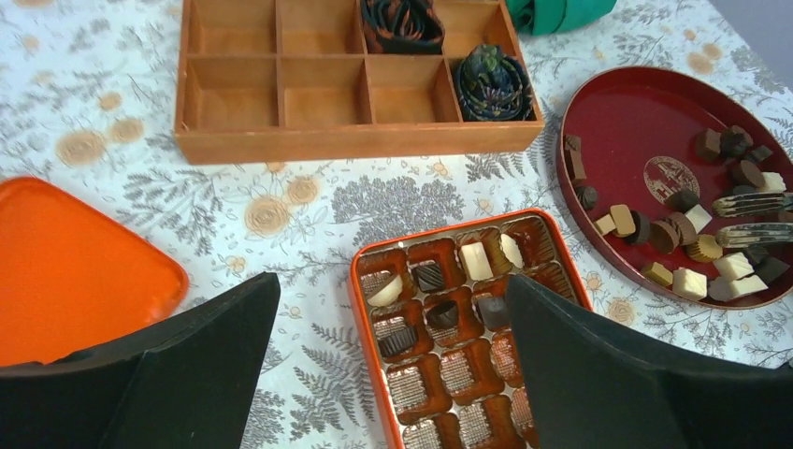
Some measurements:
**Looking at the image, is the orange tray at (92,285) situated on the gripper's left or right? Tell me briefly.**
Measured against the claw, the orange tray at (92,285) lies left.

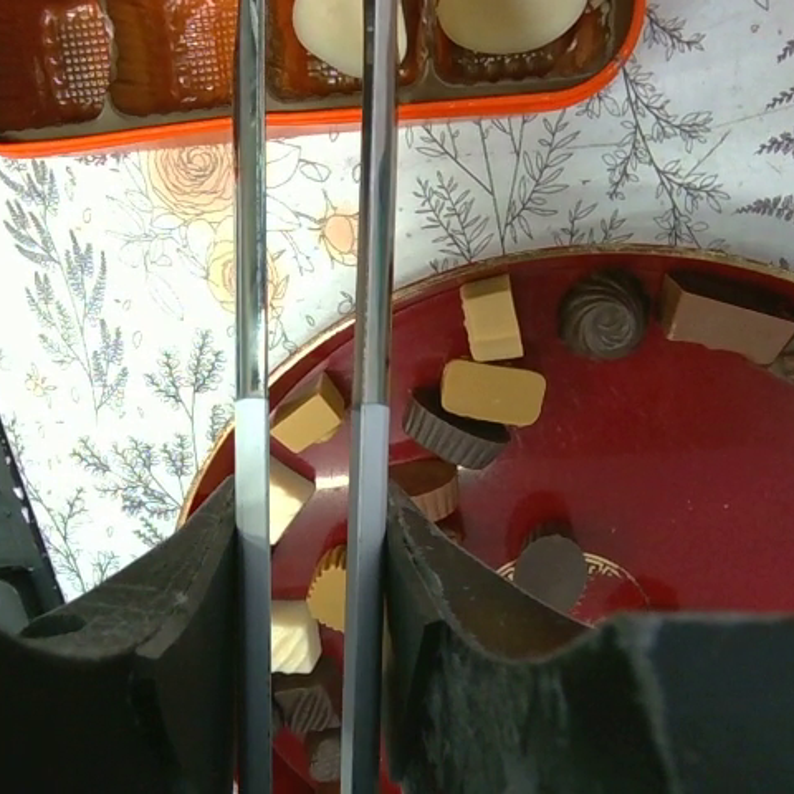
**Looking at the image, is the orange tray at (58,75) situated on the gripper's left or right? Tell me briefly.**
Measured against the claw, the orange tray at (58,75) lies left.

